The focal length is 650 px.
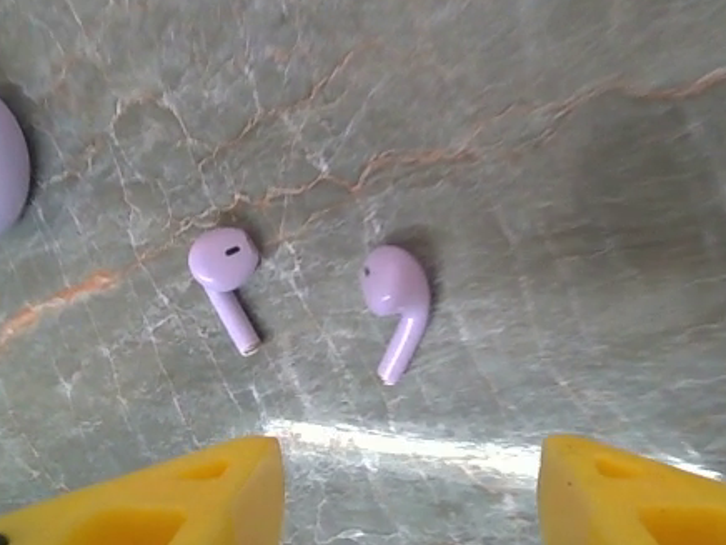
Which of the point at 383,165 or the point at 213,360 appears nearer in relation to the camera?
the point at 383,165

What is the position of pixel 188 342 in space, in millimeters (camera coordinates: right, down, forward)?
(-48, 19, 185)

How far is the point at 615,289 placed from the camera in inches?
5.32

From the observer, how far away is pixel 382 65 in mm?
146

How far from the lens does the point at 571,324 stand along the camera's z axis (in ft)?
0.461

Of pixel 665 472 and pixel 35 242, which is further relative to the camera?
pixel 35 242

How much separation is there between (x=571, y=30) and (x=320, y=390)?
0.344 feet

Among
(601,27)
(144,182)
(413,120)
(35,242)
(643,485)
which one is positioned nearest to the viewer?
(643,485)

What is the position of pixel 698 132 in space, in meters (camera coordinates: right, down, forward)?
(0.066, -0.028, 0.122)

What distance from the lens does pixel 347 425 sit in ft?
0.555

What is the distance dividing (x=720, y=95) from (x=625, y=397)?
2.57 inches

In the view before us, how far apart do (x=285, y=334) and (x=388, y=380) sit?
0.104 feet

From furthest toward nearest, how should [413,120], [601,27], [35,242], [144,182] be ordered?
[35,242]
[144,182]
[413,120]
[601,27]

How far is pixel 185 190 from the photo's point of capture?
176 millimetres

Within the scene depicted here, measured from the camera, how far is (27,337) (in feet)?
0.692

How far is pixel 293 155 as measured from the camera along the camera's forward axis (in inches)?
6.31

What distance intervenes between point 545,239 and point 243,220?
77mm

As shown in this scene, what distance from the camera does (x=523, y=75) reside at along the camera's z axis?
134mm

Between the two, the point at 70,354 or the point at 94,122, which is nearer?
the point at 94,122

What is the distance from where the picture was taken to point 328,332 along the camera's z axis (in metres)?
0.166

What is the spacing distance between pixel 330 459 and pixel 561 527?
0.098 m

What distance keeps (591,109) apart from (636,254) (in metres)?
0.032

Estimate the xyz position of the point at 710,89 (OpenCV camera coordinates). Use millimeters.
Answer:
(68, -36, 120)
